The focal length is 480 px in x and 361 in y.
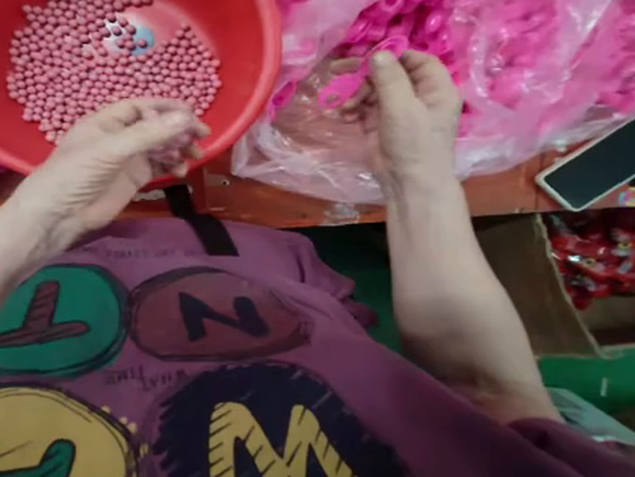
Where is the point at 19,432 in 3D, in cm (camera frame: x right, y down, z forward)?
(-9.9, 8.8, 14.5)

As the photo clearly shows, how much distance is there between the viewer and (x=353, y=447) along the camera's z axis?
0.189 metres

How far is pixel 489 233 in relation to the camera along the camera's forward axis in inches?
32.96

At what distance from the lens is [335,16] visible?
1.452 feet

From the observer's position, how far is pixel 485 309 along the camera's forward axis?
1.218ft

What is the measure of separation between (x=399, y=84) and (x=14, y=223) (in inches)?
11.19

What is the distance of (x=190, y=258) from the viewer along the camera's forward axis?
285mm

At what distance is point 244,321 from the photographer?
0.804 ft

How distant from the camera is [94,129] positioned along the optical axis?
0.915ft

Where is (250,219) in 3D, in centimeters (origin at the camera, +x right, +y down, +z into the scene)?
(-8.2, -3.1, 58.6)

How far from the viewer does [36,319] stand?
0.192 meters

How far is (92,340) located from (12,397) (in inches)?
1.81

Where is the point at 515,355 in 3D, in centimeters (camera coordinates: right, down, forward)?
(12.7, 10.4, 37.1)

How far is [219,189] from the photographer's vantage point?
55.9 centimetres
